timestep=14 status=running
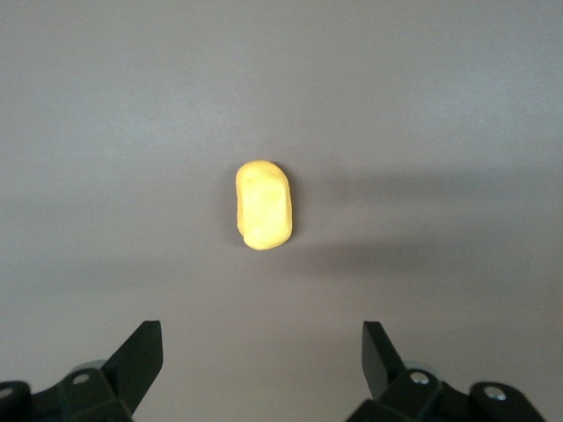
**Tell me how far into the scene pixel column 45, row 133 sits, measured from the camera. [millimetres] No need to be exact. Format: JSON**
{"estimate_mm": 374}

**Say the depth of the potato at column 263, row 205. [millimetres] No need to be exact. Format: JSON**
{"estimate_mm": 331}

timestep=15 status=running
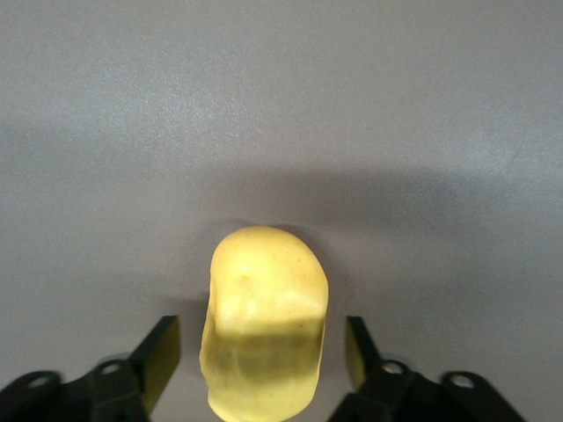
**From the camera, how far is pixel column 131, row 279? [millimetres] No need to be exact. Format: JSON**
{"estimate_mm": 176}

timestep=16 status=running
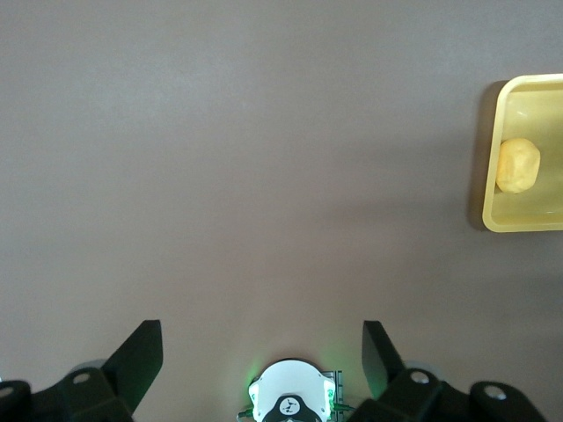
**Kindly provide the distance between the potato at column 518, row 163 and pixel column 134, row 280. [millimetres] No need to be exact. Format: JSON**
{"estimate_mm": 723}

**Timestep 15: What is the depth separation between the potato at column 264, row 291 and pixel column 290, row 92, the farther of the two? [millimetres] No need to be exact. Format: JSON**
{"estimate_mm": 29}

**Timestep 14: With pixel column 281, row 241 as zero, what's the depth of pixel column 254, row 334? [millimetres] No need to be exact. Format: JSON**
{"estimate_mm": 59}

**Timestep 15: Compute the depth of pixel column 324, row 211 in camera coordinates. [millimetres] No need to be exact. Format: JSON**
{"estimate_mm": 169}

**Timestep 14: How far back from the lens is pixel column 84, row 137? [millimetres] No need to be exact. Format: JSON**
{"estimate_mm": 373}

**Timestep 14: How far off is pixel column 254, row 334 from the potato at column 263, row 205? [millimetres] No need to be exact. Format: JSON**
{"estimate_mm": 169}

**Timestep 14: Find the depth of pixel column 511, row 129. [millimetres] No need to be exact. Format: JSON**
{"estimate_mm": 357}

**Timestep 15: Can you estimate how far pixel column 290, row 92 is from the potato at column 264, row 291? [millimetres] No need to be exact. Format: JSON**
{"estimate_mm": 92}

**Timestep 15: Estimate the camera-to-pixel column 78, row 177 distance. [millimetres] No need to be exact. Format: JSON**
{"estimate_mm": 168}

